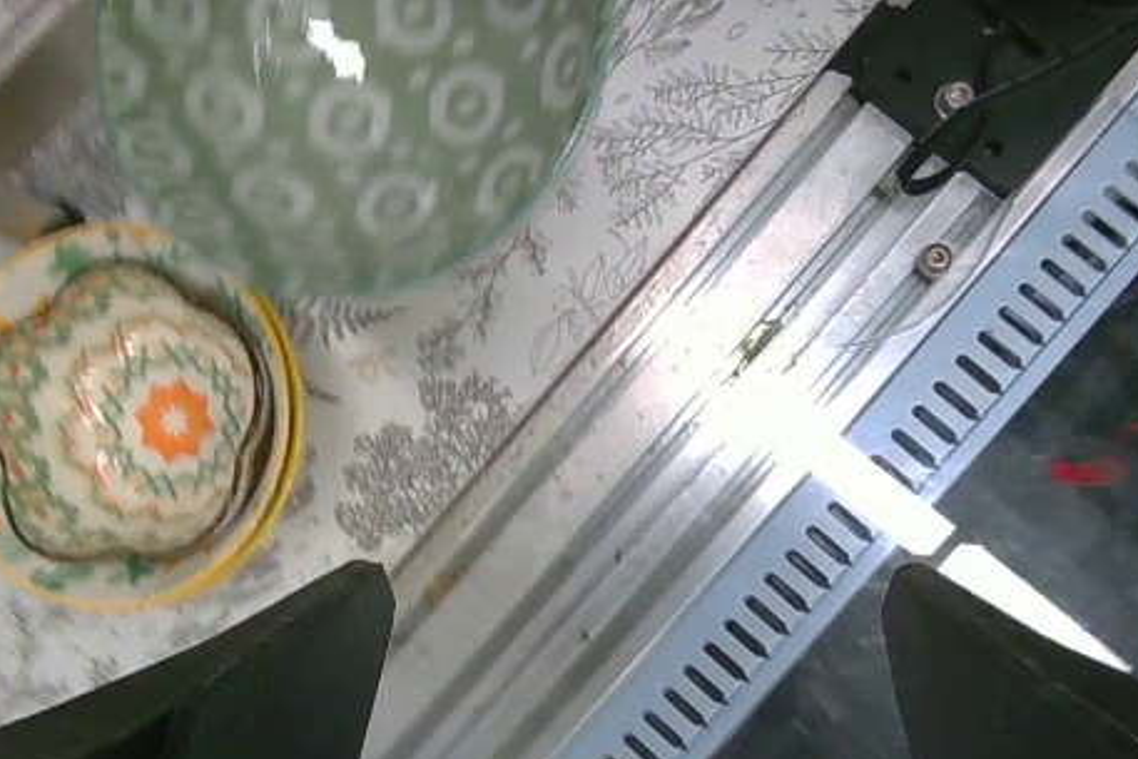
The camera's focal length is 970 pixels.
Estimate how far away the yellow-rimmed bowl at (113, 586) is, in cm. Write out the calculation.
Physical size ≈ 12.3 cm
Opposite edges: (118, 225), (118, 610)
Apparent size = 610 - 225 = 385 px
Depth = focal length × physical size / apparent size = 970 × 12.3 / 385 = 31.0 cm
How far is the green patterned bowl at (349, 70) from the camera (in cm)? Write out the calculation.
Physical size ≈ 12.0 cm
Opposite edges: (100, 75), (601, 75)
Apparent size = 601 - 100 = 501 px
Depth = focal length × physical size / apparent size = 970 × 12.0 / 501 = 23.2 cm
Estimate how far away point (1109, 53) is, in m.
0.329
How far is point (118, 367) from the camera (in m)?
0.341
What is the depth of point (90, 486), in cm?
33.4
